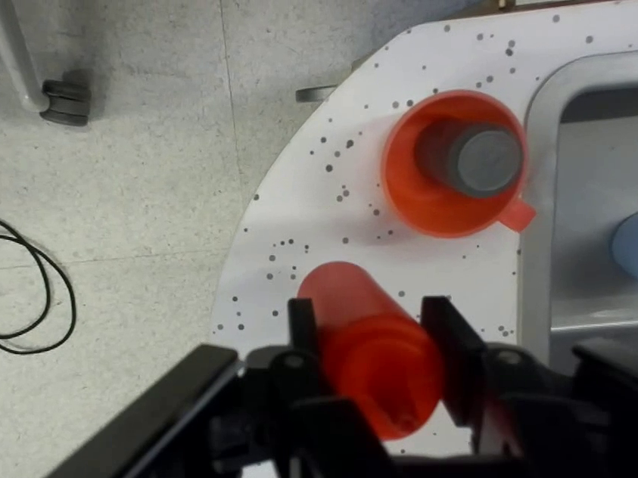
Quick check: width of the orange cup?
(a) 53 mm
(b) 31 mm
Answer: a
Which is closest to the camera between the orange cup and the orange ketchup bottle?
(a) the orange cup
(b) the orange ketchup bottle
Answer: b
